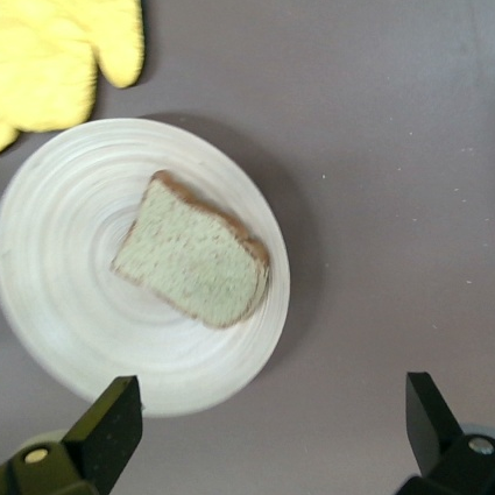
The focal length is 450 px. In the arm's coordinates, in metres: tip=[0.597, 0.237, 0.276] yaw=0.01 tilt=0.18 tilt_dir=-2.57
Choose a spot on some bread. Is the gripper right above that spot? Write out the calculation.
Bread: at (185, 250)
Spot straight below the gripper: (333, 219)
Gap right in the image ≈ -0.134 m
Gap up in the image ≈ -0.024 m
Image right, in the arm's axes = (cos(yaw), sin(yaw)) = (cos(0.01), sin(0.01)) = (1.000, 0.010)
Image up, in the arm's axes = (-sin(yaw), cos(yaw)) = (-0.010, 1.000)
Move = gap right × image right + gap up × image up = -0.134 × (1.000, 0.010) + (-0.024) × (-0.010, 1.000) = (-0.134, -0.025) m
Target = tip + move = (0.597, 0.237) + (-0.134, -0.025) = (0.463, 0.212) m
Distance to move = √((-0.134)² + (-0.025)²) = 0.136 m
Lined up (within 0.02 m)? 0.136 ≥ 0.02, so no
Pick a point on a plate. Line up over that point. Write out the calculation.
Plate: at (86, 324)
Spot straight below the gripper: (333, 219)
Gap right in the image ≈ -0.256 m
Gap up in the image ≈ -0.112 m
Image right, in the arm's axes = (cos(yaw), sin(yaw)) = (cos(0.01), sin(0.01)) = (1.000, 0.010)
Image up, in the arm's axes = (-sin(yaw), cos(yaw)) = (-0.010, 1.000)
Move = gap right × image right + gap up × image up = -0.256 × (1.000, 0.010) + (-0.112) × (-0.010, 1.000) = (-0.255, -0.115) m
Target = tip + move = (0.597, 0.237) + (-0.255, -0.115) = (0.342, 0.122) m
Distance to move = √((-0.255)² + (-0.115)²) = 0.280 m
Lined up already (within 0.02 m)? 0.280 ≥ 0.02, so no
